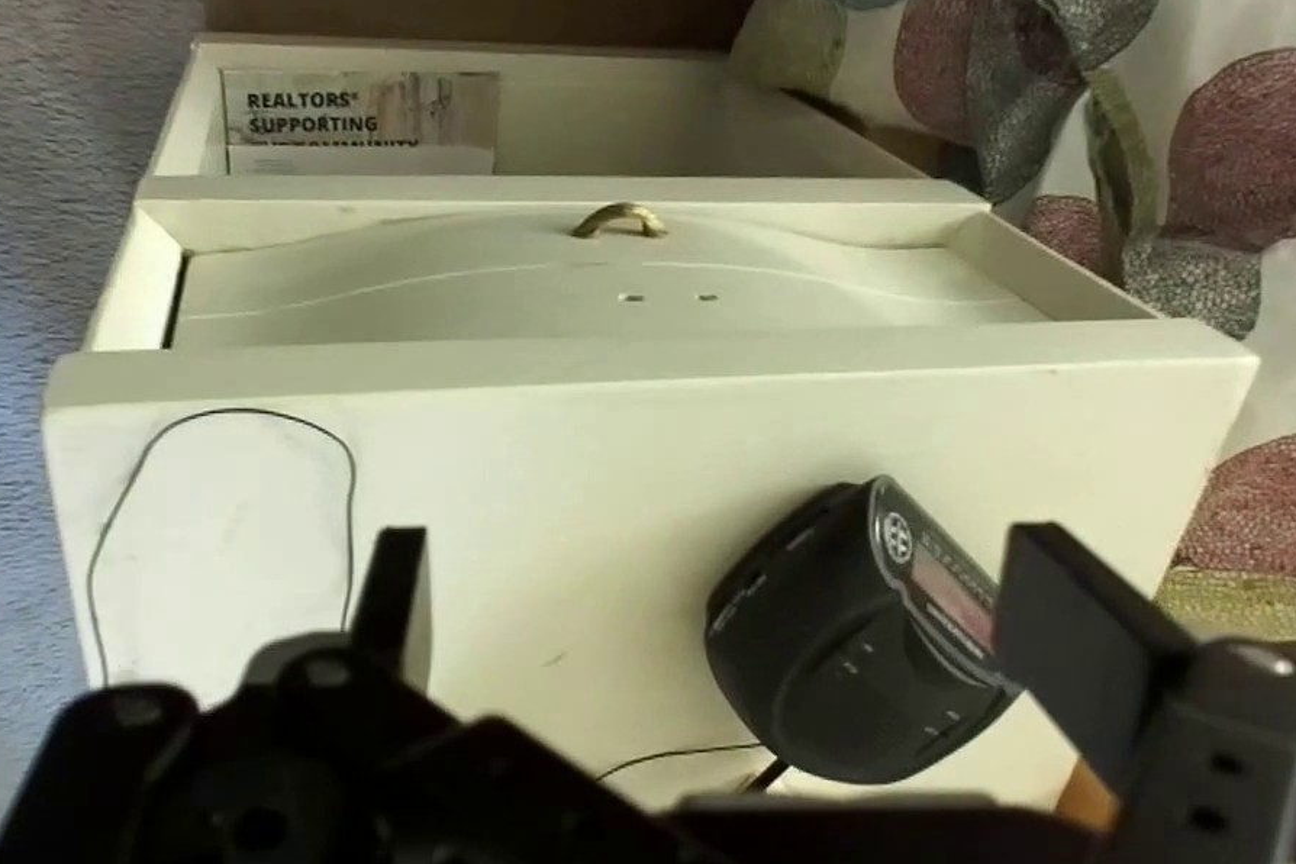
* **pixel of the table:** (528, 512)
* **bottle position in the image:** bottle not found
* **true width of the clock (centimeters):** 11.1
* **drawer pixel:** (458, 287)
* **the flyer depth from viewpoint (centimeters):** 91.3
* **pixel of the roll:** roll not visible
